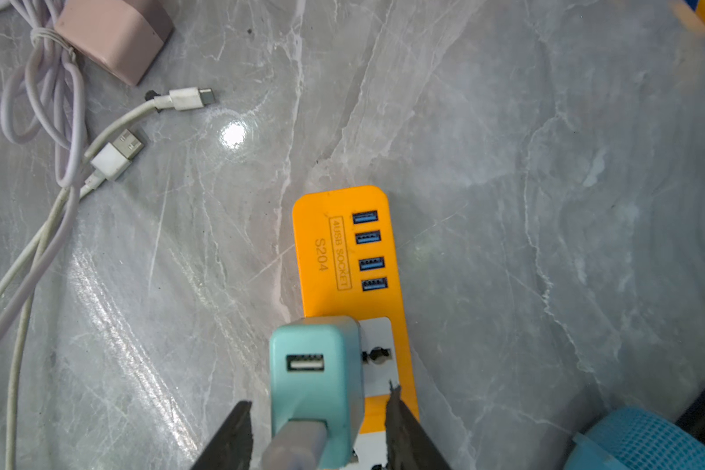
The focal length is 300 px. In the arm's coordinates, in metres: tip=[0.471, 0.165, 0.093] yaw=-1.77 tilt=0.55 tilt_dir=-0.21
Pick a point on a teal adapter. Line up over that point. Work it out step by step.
Teal adapter: at (316, 370)
Spot straight below the gripper: (322, 416)
Error right in the image ≈ -0.003 m
Error up in the image ≈ 0.014 m
Image right, in the arm's axes = (cos(yaw), sin(yaw)) = (cos(-1.77), sin(-1.77)) = (-0.198, -0.980)
Image up, in the arm's axes = (-sin(yaw), cos(yaw)) = (0.980, -0.198)
Move = error right × image right + error up × image up = -0.003 × (-0.198, -0.980) + 0.014 × (0.980, -0.198) = (0.014, 0.000) m
Goal = tip + move = (0.471, 0.165) + (0.014, 0.000) = (0.485, 0.165) m
Length of the move = √(0.014² + 0.000²) = 0.014 m
Lined up before moving (within 0.02 m)? 0.014 < 0.02, so yes
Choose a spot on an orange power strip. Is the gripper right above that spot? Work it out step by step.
Orange power strip: at (318, 264)
Spot straight below the gripper: (322, 416)
Error right in the image ≈ -0.002 m
Error up in the image ≈ 0.047 m
Image right, in the arm's axes = (cos(yaw), sin(yaw)) = (cos(-1.77), sin(-1.77)) = (-0.198, -0.980)
Image up, in the arm's axes = (-sin(yaw), cos(yaw)) = (0.980, -0.198)
Move = error right × image right + error up × image up = -0.002 × (-0.198, -0.980) + 0.047 × (0.980, -0.198) = (0.046, -0.007) m
Goal = tip + move = (0.471, 0.165) + (0.046, -0.007) = (0.517, 0.158) m
Length of the move = √(0.046² + (-0.007)²) = 0.047 m
Lined up (within 0.02 m)? 0.047 ≥ 0.02, so no
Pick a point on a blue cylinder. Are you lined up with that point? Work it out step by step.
Blue cylinder: at (646, 464)
Spot straight below the gripper: (322, 416)
Error right in the image ≈ 0.145 m
Error up in the image ≈ -0.035 m
Image right, in the arm's axes = (cos(yaw), sin(yaw)) = (cos(-1.77), sin(-1.77)) = (-0.198, -0.980)
Image up, in the arm's axes = (-sin(yaw), cos(yaw)) = (0.980, -0.198)
Move = error right × image right + error up × image up = 0.145 × (-0.198, -0.980) + (-0.035) × (0.980, -0.198) = (-0.063, -0.135) m
Goal = tip + move = (0.471, 0.165) + (-0.063, -0.135) = (0.408, 0.030) m
Length of the move = √((-0.063)² + (-0.135)²) = 0.149 m
Lined up (within 0.02 m)? 0.149 ≥ 0.02, so no
